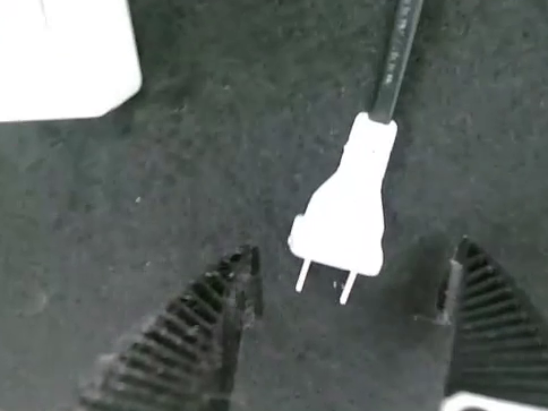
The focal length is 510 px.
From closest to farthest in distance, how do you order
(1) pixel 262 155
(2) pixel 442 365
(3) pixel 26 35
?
(3) pixel 26 35 → (1) pixel 262 155 → (2) pixel 442 365

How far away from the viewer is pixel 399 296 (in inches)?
5.82

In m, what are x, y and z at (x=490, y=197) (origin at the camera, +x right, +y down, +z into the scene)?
(0.055, -0.002, 0.128)

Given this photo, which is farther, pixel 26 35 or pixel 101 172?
pixel 101 172

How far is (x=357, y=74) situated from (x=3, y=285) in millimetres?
125

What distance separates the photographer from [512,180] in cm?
12.4

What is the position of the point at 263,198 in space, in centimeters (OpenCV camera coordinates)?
(-0.3, -0.2, 13.6)

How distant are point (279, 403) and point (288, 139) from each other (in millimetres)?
98

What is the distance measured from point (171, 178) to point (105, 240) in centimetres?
3.0

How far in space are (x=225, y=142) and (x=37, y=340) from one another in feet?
0.33

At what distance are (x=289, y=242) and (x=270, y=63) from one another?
0.163ft

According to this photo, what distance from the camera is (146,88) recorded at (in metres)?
0.12

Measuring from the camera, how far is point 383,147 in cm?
12.3

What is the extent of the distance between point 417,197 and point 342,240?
0.02 m

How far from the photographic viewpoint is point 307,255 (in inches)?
5.51

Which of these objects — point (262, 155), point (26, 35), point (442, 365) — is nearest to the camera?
point (26, 35)

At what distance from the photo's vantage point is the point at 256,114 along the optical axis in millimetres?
124

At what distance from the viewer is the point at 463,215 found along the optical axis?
0.431ft

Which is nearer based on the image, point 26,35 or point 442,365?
point 26,35

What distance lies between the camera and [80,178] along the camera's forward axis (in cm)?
14.0

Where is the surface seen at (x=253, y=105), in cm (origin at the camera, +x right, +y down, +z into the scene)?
(-0.5, -2.4, 12.3)

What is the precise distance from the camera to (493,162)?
0.12 m

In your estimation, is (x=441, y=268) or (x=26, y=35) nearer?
(x=26, y=35)
